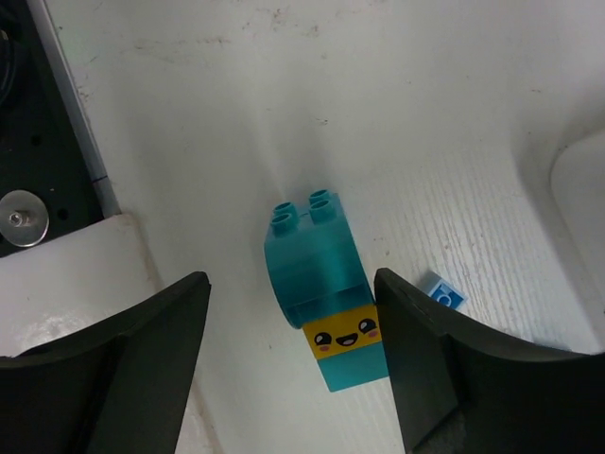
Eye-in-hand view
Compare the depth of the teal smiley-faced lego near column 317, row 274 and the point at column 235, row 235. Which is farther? That would be the point at column 235, row 235.
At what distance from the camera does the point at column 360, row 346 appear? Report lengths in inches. Close to 6.0 in.
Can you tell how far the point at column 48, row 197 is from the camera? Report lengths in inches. Roughly 7.5 in.
